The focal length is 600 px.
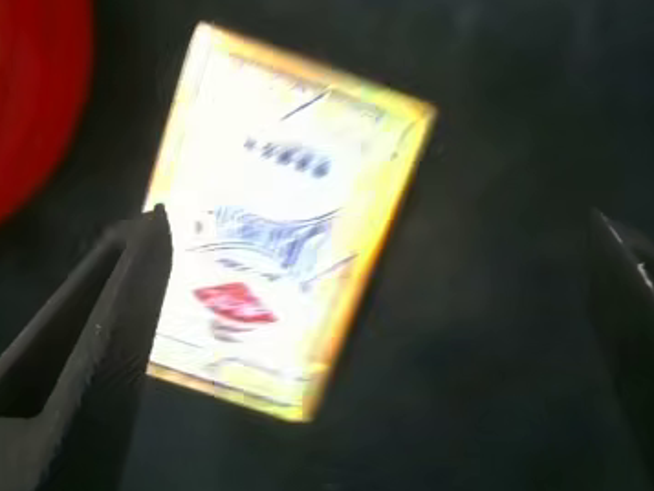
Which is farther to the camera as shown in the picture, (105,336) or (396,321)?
(396,321)

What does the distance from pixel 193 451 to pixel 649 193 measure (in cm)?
15.8

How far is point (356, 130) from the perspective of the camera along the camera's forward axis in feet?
0.471

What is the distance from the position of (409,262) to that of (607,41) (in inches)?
3.01

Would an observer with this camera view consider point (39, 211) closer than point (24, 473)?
No

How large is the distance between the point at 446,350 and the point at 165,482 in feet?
0.338

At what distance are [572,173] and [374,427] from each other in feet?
0.318

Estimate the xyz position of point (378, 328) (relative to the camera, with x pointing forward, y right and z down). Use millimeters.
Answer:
(178, 15, 25)

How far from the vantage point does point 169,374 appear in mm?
165

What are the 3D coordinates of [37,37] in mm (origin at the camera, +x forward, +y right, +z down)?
(118, -57, -41)

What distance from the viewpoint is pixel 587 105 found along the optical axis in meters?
0.156

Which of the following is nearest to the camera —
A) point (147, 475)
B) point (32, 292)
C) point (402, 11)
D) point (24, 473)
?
point (24, 473)

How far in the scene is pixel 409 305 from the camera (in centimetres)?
17.5

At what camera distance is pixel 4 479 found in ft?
0.233

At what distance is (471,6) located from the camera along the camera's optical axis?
0.150 meters

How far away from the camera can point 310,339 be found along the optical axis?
0.161m

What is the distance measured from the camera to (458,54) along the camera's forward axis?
0.502ft

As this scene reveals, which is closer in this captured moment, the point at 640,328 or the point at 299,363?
the point at 640,328

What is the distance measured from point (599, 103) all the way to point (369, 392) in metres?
0.105

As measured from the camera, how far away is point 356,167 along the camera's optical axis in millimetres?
146

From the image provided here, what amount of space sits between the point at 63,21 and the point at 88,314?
7.2 centimetres

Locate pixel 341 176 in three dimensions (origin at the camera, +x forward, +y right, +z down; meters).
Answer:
(0.147, 0.004, -0.017)

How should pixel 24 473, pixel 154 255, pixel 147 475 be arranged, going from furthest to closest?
pixel 147 475, pixel 154 255, pixel 24 473
